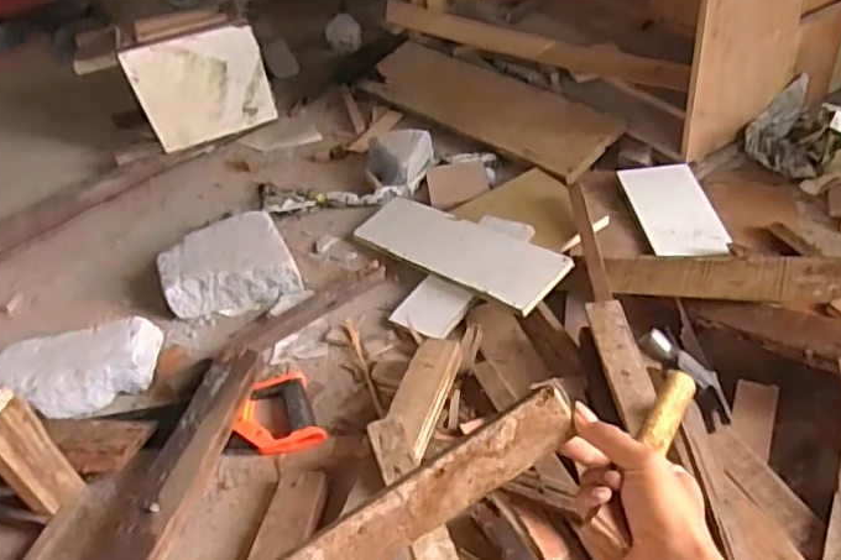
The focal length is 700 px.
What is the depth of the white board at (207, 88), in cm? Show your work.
Edge pixels: (136, 99), (264, 63)
Actual size ≈ 27.6 cm
Size in the image = √((264 - 136)² + (99 - 63)²) = 133 px
Depth = focal length · actual size / size in the image = 700 · 27.6 / 133 = 145.3 cm
